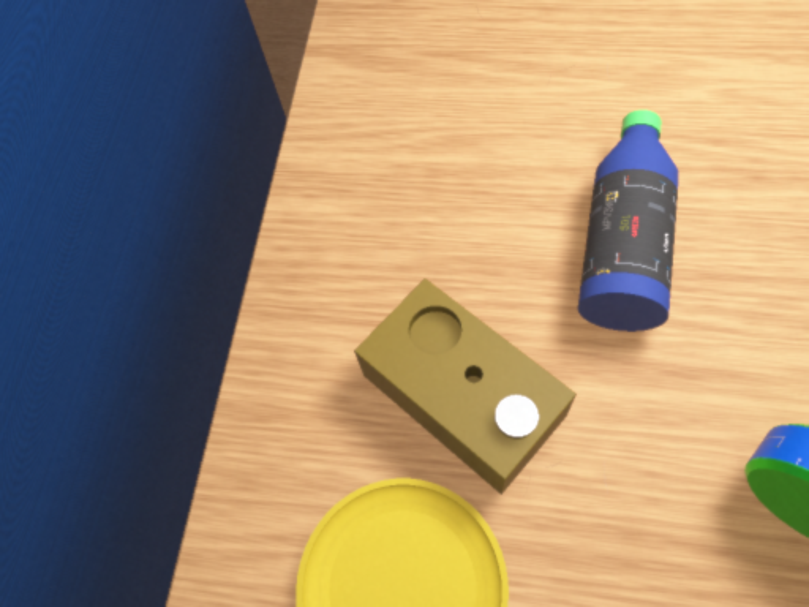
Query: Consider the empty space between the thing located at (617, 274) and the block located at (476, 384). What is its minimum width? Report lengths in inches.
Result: About 2.3 inches.
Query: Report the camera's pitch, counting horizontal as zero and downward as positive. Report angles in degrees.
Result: About 64°.
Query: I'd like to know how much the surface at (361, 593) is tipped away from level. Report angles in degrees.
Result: About 0°.
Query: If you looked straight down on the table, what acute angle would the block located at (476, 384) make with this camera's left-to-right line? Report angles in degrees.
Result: About 42°.
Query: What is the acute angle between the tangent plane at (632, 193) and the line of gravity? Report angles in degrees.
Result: About 79°.
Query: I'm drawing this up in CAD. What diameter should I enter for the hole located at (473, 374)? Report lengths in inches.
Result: About 0.5 inches.
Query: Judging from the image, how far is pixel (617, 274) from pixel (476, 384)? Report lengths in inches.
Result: About 4.7 inches.
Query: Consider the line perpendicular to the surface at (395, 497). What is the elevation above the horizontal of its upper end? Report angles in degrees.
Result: About 67°.
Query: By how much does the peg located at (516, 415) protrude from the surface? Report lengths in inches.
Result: About 0.3 inches.
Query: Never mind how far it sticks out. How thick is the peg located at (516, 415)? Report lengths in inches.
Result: About 1.0 inches.
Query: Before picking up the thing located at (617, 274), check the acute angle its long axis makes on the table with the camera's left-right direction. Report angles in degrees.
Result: About 77°.
